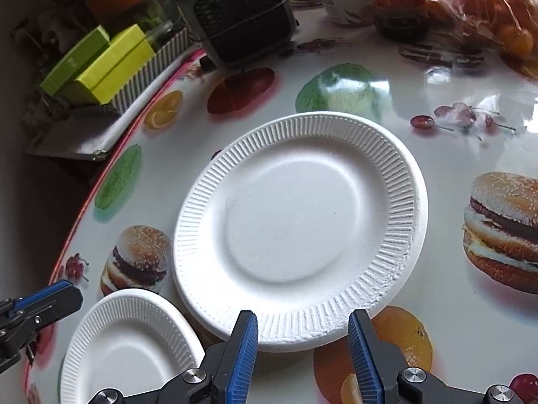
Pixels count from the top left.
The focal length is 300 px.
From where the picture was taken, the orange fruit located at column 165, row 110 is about 33.6 cm away.
